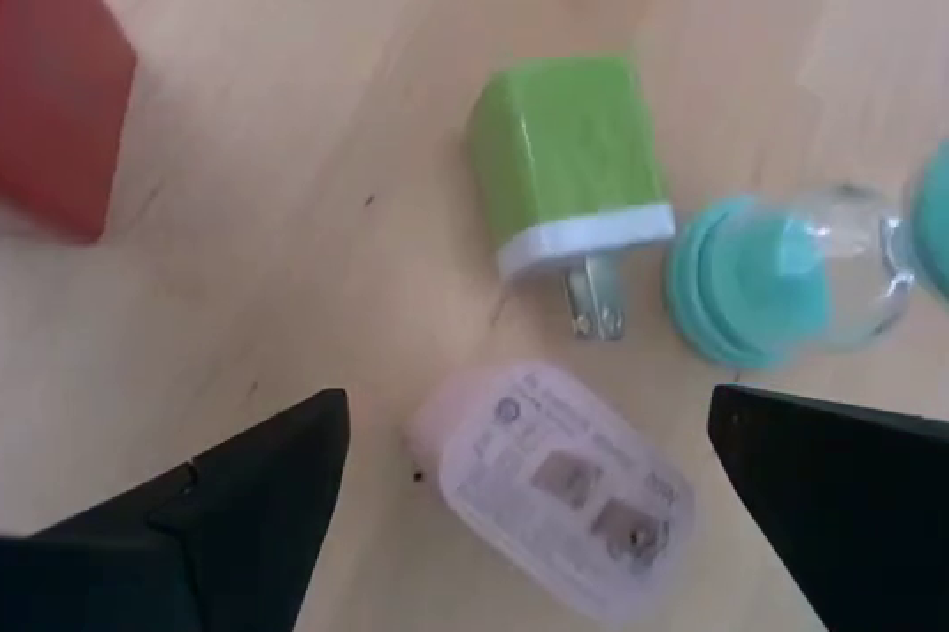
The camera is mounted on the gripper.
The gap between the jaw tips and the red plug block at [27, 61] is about 3.9 inches.
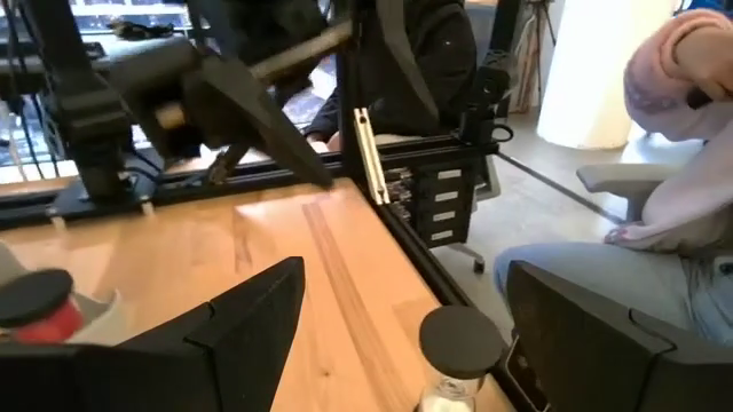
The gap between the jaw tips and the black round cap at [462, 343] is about 4.5 inches.
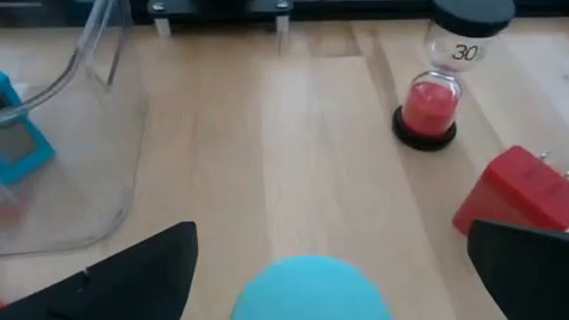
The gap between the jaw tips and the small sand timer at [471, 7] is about 6.5 inches.
